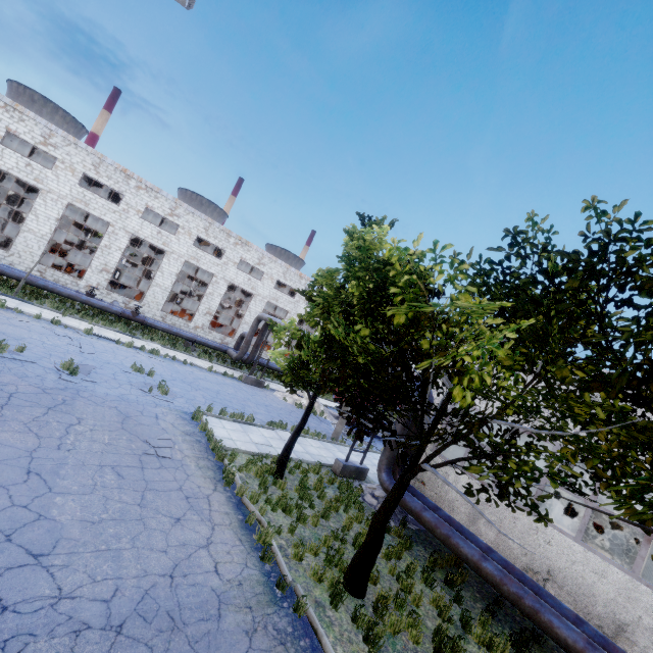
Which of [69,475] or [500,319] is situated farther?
[69,475]

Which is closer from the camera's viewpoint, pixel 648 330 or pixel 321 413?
pixel 648 330

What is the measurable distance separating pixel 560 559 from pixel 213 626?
1012 cm

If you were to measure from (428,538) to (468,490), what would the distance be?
6087mm

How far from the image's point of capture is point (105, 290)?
27.0m

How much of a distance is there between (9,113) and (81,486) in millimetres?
28337

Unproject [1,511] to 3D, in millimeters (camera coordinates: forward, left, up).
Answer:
(5703, 5676, -3235)

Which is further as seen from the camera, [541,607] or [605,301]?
[541,607]

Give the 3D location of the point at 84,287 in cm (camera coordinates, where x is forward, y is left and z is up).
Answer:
(2616, 1941, 315)

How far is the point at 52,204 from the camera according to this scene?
2417 cm

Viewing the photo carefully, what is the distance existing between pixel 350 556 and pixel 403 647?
2.45 m

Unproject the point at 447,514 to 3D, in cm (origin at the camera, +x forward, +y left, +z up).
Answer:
(1162, -430, -670)

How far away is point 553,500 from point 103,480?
30835mm

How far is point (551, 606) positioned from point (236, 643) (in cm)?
853

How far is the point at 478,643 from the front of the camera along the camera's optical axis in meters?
7.73

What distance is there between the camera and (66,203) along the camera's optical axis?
2459 cm

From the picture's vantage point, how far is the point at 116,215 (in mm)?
26406

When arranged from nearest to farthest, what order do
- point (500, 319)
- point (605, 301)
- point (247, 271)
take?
point (605, 301) < point (500, 319) < point (247, 271)

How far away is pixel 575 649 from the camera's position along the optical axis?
7441 mm

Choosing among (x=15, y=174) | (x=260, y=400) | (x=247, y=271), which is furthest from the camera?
(x=247, y=271)

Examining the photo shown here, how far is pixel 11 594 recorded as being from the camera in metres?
4.56

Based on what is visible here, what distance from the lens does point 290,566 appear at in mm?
7520

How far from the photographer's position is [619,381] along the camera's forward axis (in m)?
3.82
